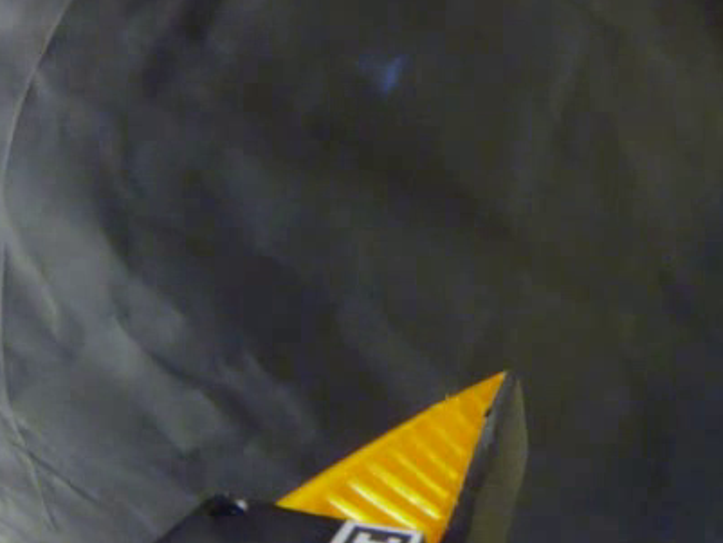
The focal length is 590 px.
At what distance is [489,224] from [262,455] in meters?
0.280

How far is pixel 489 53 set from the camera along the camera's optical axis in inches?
15.38

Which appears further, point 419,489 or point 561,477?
point 561,477

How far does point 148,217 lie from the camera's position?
16.51 inches

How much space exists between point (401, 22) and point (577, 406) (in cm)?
38.6

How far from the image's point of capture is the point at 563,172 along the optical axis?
1.388ft

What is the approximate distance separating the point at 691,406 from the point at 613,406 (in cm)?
8.2

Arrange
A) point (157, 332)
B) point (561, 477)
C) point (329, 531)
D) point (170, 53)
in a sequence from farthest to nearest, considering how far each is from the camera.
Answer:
point (561, 477), point (157, 332), point (170, 53), point (329, 531)

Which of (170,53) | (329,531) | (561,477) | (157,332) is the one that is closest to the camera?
(329,531)

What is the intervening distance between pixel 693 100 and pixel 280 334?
39.3 cm

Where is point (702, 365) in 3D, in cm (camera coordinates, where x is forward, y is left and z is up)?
(47.9, -30.1, -11.3)

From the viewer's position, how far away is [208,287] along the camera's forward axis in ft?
1.417

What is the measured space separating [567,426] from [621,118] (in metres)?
0.310

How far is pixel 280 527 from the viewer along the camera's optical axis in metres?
0.088

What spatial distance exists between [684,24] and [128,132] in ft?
1.477

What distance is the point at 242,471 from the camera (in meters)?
0.452

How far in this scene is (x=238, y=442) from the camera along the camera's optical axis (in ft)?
1.486

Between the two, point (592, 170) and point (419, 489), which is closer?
point (419, 489)

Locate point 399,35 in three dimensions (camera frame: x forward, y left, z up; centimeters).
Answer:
(38.6, -1.7, 18.5)

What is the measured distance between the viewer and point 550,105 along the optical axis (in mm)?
405

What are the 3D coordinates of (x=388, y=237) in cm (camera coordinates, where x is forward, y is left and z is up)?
(43.4, -2.0, 2.8)

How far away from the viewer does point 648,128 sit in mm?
412
